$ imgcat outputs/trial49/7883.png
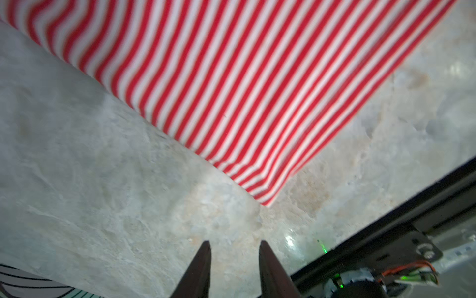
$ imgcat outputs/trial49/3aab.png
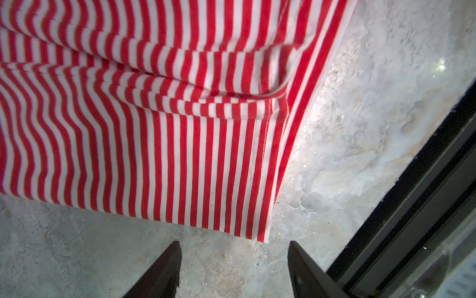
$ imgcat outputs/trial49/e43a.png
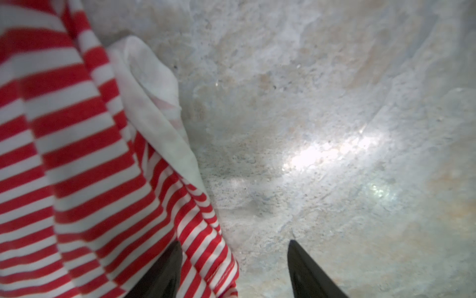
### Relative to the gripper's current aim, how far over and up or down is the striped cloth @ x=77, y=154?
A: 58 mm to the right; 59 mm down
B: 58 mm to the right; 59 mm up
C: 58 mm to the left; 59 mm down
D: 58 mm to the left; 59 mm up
D

